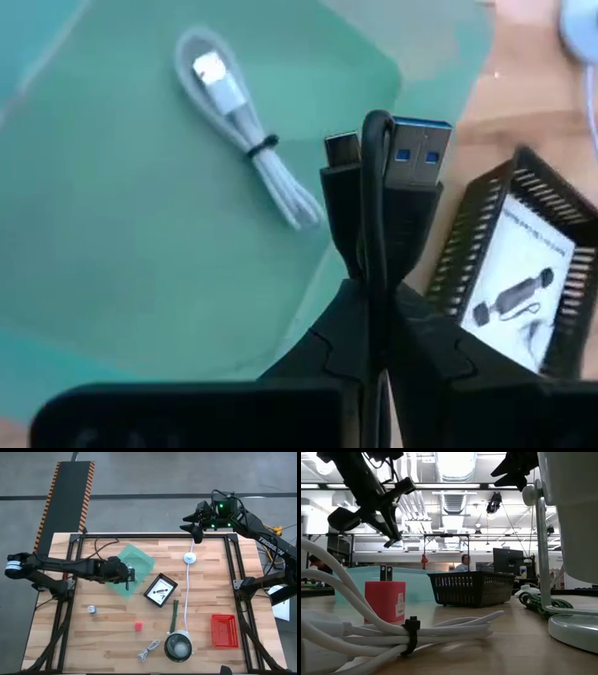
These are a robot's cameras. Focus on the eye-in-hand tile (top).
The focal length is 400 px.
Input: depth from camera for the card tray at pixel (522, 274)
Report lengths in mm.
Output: 252 mm or so.
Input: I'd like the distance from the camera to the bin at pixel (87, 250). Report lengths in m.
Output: 0.199 m, roughly.
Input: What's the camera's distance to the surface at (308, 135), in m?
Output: Its depth is about 0.241 m.
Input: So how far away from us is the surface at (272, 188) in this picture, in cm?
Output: Roughly 21.7 cm from the viewpoint.
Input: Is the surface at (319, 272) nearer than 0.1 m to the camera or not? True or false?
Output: False
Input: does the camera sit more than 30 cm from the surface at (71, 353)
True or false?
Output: False
